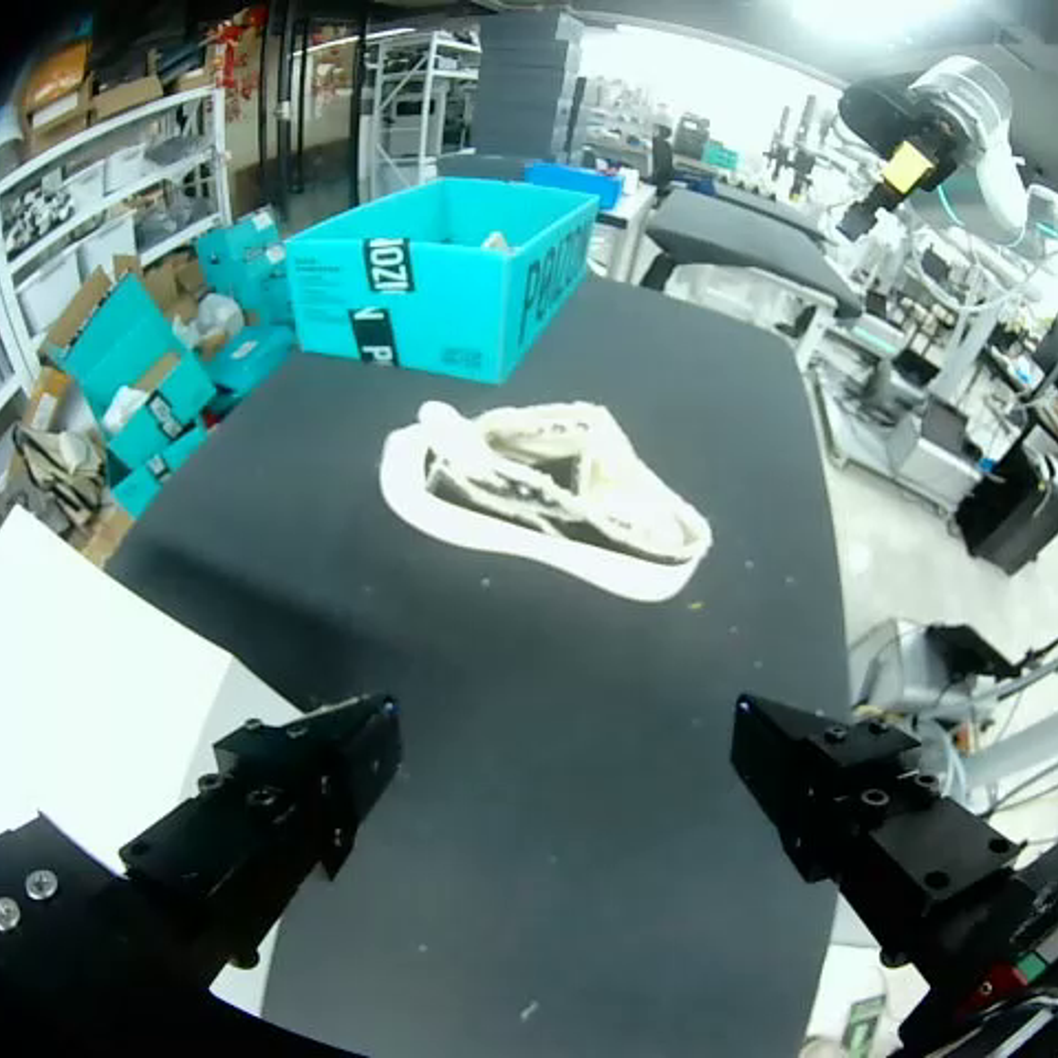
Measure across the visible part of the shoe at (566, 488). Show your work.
Real size ≈ 26.1 cm
Edges: (395, 434), (710, 533)
Size in pixels = sqrt((710 - 395)^2 + (533 - 434)^2) = 330 px
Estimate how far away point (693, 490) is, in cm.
43.5
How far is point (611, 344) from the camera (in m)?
0.580
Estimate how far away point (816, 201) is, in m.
2.812
